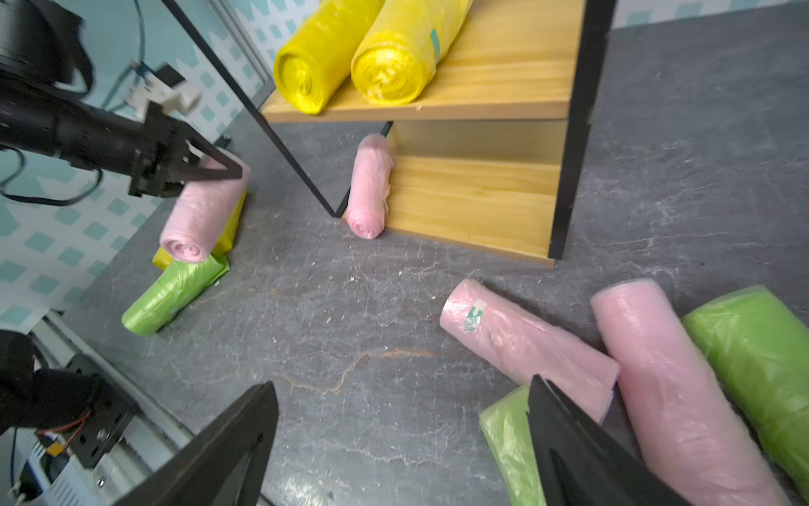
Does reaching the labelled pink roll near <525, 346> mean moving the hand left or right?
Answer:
Going by the photo, right.
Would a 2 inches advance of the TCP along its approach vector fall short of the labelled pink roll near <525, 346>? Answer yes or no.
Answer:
yes
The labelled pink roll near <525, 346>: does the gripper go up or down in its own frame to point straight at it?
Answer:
Go down.
